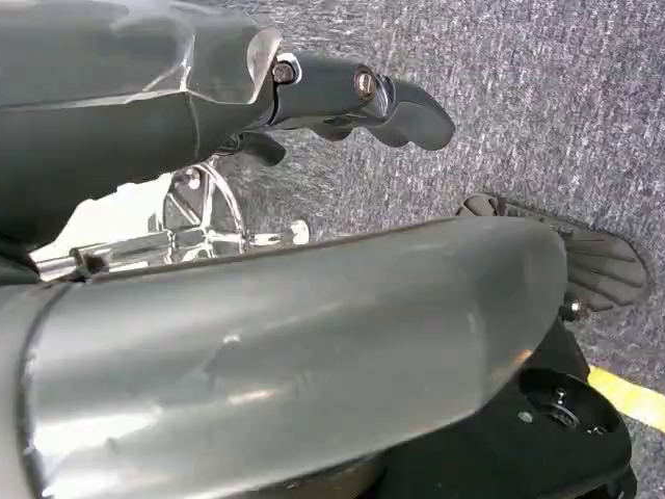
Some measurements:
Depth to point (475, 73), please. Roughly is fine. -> approximately 24 in
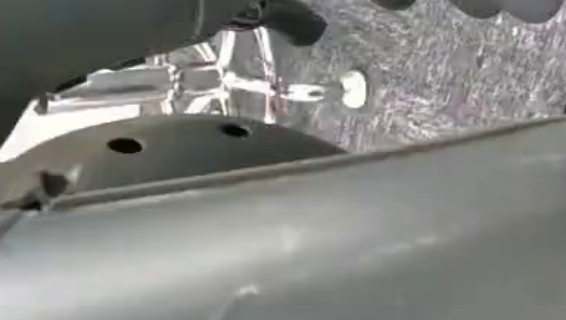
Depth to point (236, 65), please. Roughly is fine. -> approximately 39 in
